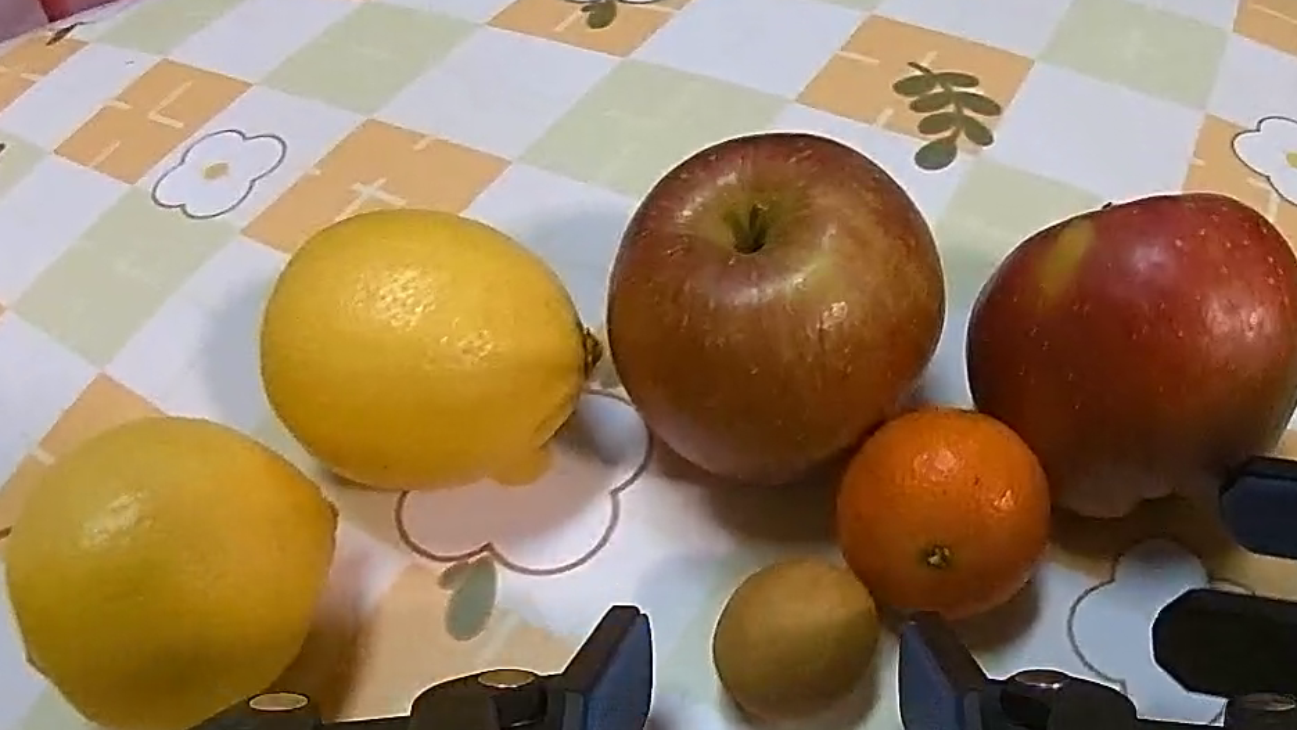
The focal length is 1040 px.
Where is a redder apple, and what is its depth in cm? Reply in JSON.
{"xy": [1138, 346], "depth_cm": 16.9}
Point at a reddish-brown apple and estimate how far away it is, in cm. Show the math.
Position in the image: (775, 302)
Opposite edges: (625, 391), (921, 213)
Span in pixels = sqrt((921 - 625)**2 + (391 - 213)**2) = 345 px
Real span ~ 6.2 cm
Distance = focal length * real span / span in pixels = 1040 * 6.2 / 345 = 18.7 cm
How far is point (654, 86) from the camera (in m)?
0.292
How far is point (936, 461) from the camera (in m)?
0.171
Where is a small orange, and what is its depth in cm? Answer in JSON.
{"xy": [942, 509], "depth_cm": 16.9}
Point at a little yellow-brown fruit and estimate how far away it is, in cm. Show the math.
Position in the image: (793, 640)
Opposite edges: (718, 678), (872, 601)
Span in pixels = sqrt((872 - 718)**2 + (678 - 601)**2) = 172 px
Real span ~ 2.9 cm
Distance = focal length * real span / span in pixels = 1040 * 2.9 / 172 = 17.5 cm
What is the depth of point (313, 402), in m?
0.176
